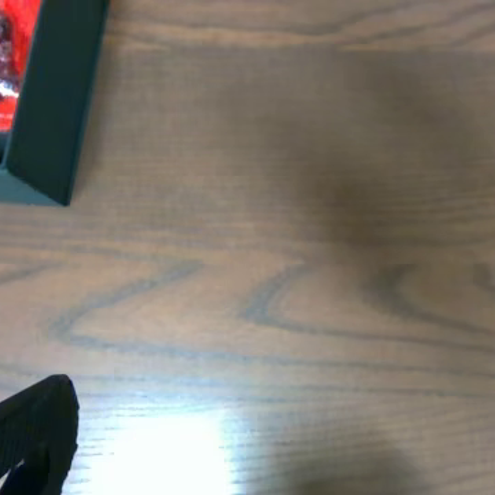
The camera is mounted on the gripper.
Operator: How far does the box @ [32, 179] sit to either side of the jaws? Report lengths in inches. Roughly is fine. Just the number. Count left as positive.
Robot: 6
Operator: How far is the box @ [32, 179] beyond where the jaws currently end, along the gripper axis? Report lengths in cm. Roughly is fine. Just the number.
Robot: 20
